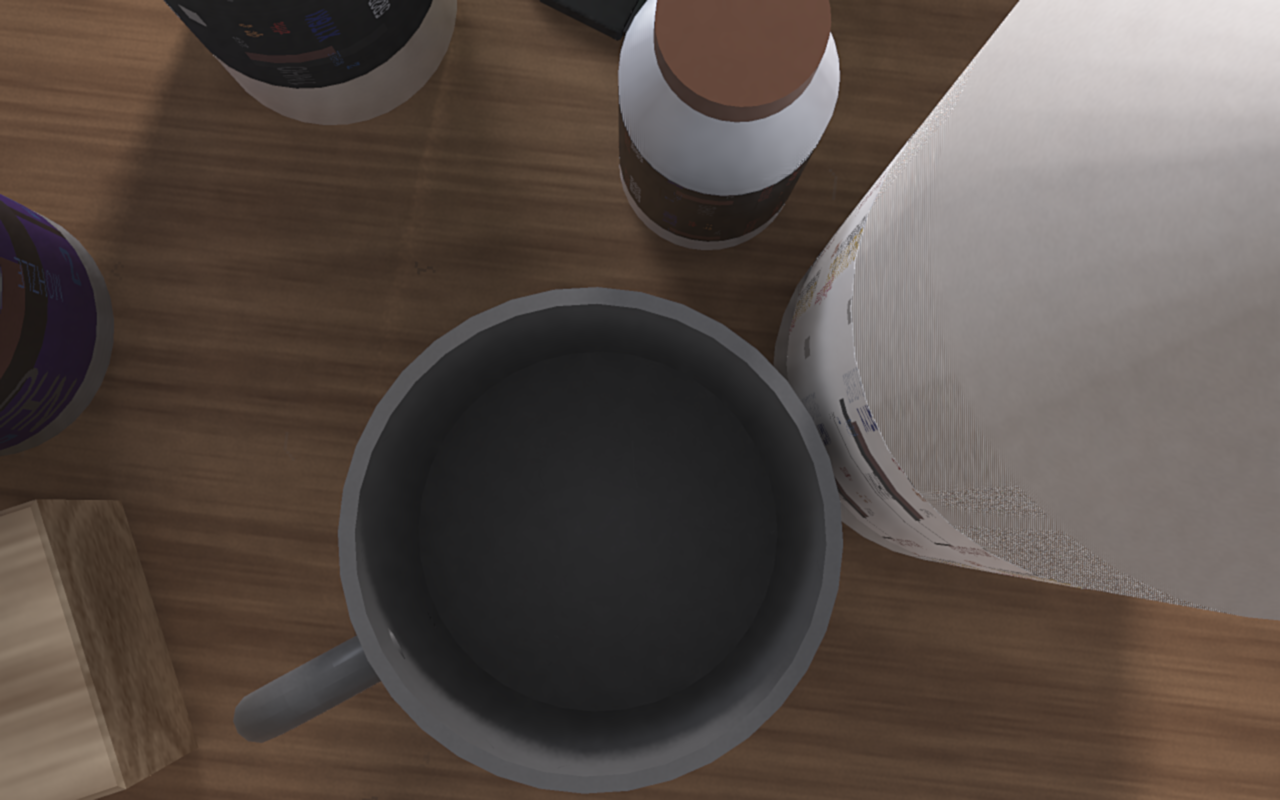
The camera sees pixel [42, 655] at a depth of 37.9 cm.
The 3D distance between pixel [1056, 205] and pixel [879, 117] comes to 25.9 cm.
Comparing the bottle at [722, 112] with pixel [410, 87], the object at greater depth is pixel [410, 87].
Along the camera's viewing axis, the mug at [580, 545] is 44.4 cm out.
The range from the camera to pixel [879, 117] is 45.5 cm.
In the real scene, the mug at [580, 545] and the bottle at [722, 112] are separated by 14.8 cm, point to point.
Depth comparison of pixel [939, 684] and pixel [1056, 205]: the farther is pixel [939, 684].
